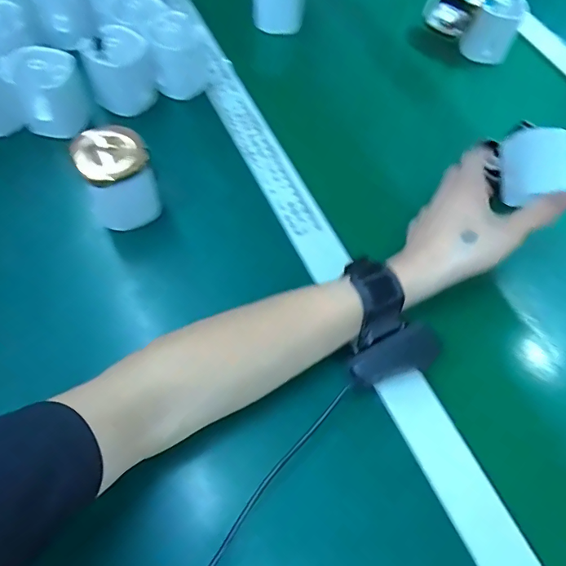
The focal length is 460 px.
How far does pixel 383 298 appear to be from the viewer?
0.339m

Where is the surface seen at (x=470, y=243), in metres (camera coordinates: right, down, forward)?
(0.147, -0.031, 0.362)

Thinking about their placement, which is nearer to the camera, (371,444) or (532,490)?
(371,444)

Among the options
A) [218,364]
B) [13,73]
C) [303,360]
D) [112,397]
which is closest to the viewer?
[112,397]

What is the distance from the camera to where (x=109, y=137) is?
38.9cm

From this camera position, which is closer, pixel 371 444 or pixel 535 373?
pixel 371 444

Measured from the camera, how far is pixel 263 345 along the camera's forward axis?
314mm

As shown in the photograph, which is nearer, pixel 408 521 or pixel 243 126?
pixel 408 521

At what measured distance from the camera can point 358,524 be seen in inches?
14.09

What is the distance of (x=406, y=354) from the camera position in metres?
0.357

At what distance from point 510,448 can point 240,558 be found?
0.279 metres

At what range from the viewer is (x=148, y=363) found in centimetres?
28.7

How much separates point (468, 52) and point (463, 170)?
0.274m

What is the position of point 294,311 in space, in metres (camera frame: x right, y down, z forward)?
(0.008, 0.020, 0.321)

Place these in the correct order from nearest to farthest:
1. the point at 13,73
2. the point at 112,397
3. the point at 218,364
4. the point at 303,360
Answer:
the point at 112,397 → the point at 218,364 → the point at 303,360 → the point at 13,73

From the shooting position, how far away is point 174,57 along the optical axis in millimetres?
478

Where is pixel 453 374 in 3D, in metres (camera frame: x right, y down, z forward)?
(0.172, 0.093, 0.466)

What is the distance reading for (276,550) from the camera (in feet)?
1.144

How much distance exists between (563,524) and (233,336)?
360mm

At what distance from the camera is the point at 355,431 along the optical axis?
1.185 feet

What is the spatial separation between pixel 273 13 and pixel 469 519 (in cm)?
57.6

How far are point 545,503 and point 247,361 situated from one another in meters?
0.331

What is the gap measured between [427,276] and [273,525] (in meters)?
0.223
